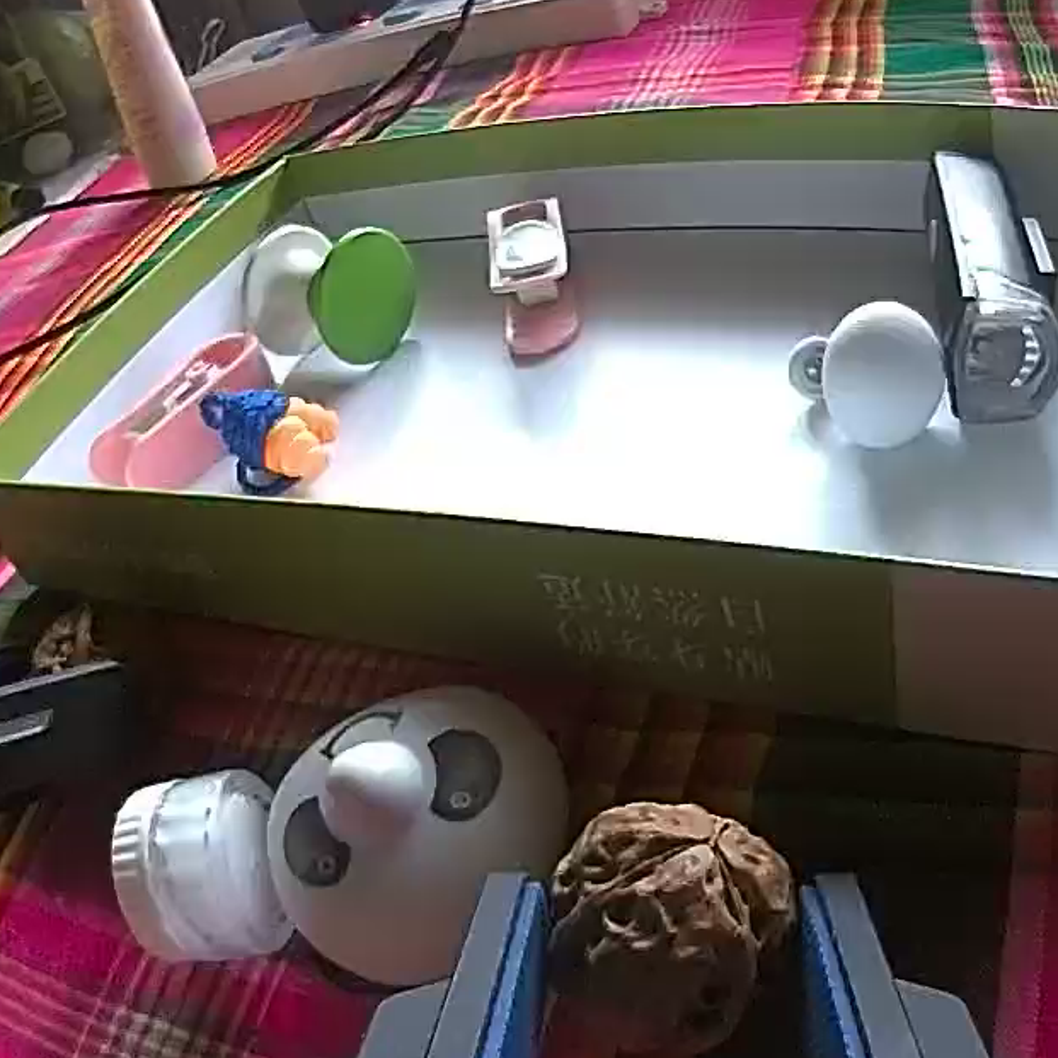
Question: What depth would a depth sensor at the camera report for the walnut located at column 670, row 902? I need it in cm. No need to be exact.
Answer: 11cm

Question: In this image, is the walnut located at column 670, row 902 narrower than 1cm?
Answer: no

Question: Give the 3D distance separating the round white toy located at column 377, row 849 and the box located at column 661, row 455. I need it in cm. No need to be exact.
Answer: 10cm

